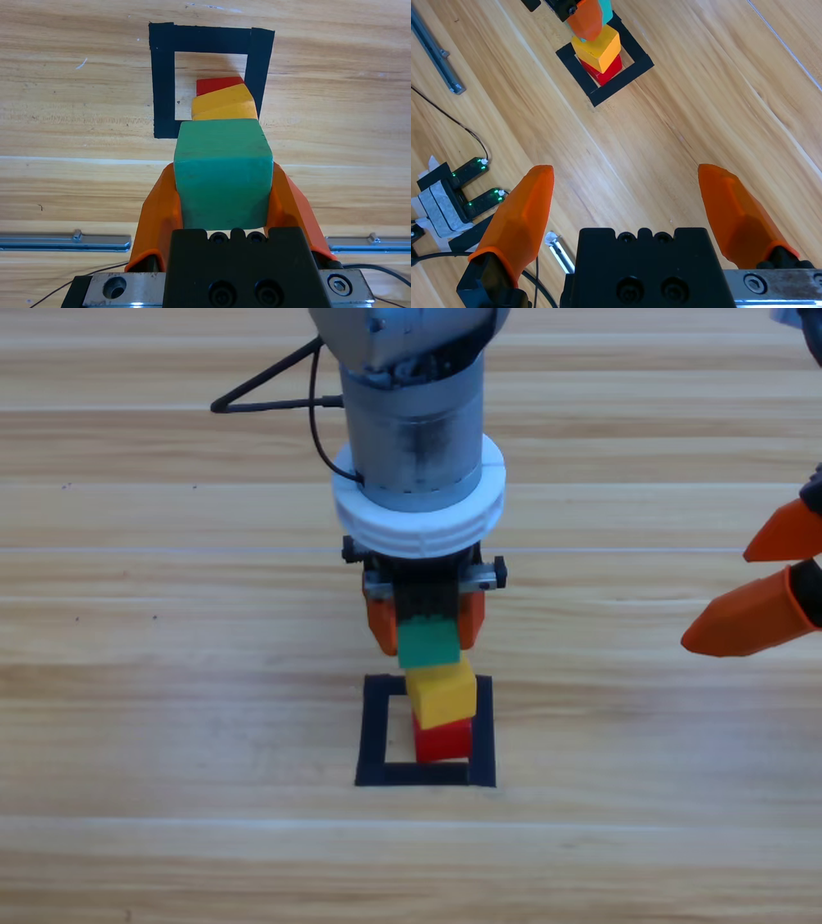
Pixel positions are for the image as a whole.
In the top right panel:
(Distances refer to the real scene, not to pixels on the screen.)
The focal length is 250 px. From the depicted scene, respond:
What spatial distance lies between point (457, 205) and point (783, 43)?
0.497m

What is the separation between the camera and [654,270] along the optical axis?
7.0cm

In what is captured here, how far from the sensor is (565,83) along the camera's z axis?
36.1 centimetres

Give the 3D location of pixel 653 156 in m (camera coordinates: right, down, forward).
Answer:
(0.050, -0.004, 0.344)

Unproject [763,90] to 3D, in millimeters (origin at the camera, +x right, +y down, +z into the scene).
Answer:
(197, -92, 334)

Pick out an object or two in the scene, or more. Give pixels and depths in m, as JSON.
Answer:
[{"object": "metal rail", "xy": [437, 51], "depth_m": 0.367}]

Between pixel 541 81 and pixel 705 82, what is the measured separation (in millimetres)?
231

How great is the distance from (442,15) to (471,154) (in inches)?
8.80

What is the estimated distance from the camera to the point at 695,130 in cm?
34.0

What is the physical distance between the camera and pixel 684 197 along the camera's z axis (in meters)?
0.337

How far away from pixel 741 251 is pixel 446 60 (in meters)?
0.456

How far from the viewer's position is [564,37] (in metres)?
0.365

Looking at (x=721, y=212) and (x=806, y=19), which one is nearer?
(x=721, y=212)

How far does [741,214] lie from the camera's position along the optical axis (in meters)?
0.102

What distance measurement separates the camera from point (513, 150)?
1.190ft

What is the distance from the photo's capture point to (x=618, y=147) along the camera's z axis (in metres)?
0.349

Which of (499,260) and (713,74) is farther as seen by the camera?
(713,74)

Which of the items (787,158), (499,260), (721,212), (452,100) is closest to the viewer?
(499,260)
